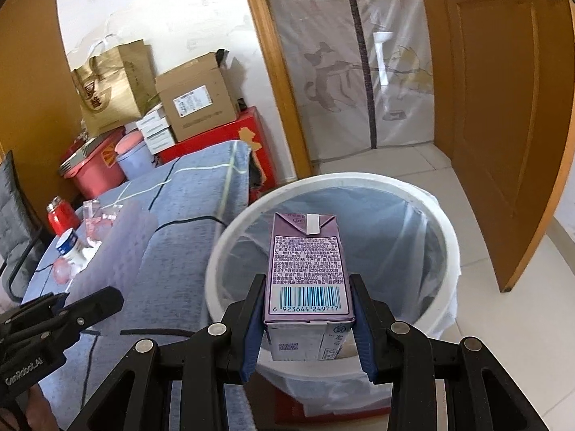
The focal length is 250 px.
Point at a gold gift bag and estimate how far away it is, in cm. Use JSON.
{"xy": [115, 84], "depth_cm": 57.8}
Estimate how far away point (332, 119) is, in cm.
125.2
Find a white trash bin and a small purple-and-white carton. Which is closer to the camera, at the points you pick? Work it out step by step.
White trash bin: at (398, 238), depth ≈ 28.3 cm
Small purple-and-white carton: at (308, 301), depth ≈ 9.9 cm
Compare the depths: 9.9 < 28.3
Closer to the camera: small purple-and-white carton
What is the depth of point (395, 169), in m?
1.22
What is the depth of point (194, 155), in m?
0.50
